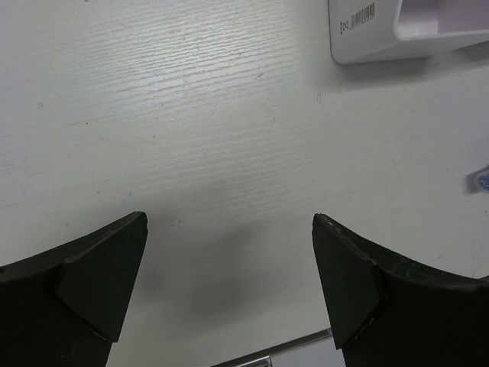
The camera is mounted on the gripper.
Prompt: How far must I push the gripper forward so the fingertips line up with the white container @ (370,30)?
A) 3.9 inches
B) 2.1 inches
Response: A)

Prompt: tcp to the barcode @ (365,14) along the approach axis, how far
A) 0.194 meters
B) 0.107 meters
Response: B)

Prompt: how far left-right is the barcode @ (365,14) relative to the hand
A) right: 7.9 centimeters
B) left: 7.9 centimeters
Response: A)

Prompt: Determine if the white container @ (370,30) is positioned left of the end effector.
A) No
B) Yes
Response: A)

